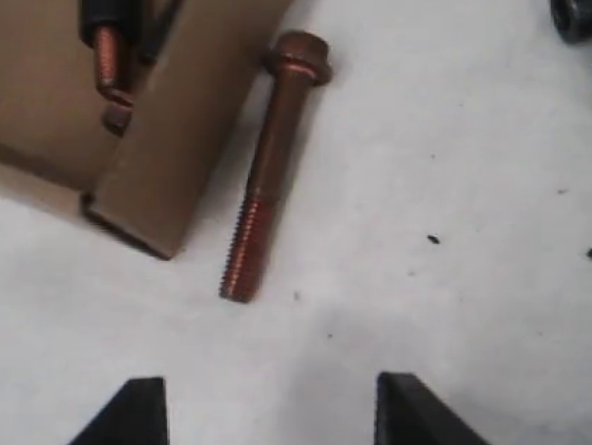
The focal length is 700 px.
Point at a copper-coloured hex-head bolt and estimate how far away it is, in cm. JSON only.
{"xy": [298, 67], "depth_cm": 18.3}
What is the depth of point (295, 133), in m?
0.183
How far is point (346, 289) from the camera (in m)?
0.174
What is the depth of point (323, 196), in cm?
18.2
